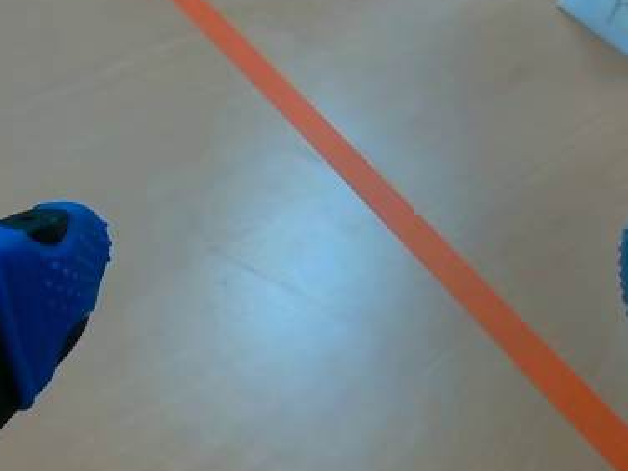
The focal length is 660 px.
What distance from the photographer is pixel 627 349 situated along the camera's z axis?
0.327 m

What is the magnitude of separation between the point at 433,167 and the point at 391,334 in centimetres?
11.2

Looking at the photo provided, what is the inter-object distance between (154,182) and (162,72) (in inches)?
3.59

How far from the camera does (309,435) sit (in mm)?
300

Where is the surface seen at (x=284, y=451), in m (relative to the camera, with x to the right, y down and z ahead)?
(-0.013, 0.096, 0.296)

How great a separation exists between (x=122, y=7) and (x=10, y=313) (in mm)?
420

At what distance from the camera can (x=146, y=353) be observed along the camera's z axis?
0.319 meters

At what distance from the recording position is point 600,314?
337 mm

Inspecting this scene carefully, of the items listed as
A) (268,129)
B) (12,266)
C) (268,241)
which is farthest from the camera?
(268,129)

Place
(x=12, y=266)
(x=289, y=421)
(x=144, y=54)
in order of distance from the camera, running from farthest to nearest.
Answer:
(x=144, y=54) > (x=289, y=421) > (x=12, y=266)

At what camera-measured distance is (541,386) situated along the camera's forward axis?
0.315 m

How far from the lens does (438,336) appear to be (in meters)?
0.328

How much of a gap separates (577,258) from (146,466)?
0.242 metres

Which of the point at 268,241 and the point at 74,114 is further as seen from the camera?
the point at 74,114

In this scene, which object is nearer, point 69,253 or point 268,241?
point 69,253

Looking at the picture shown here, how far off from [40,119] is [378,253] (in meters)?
0.222

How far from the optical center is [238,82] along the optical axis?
1.382 ft

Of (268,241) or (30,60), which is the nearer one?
(268,241)

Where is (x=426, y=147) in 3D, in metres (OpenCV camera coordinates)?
(0.068, -0.053, 0.396)

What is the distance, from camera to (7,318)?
0.089 metres

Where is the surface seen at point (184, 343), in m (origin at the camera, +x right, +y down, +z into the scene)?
(-0.063, 0.052, 0.322)

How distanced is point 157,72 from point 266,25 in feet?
0.279

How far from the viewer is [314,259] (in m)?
0.350
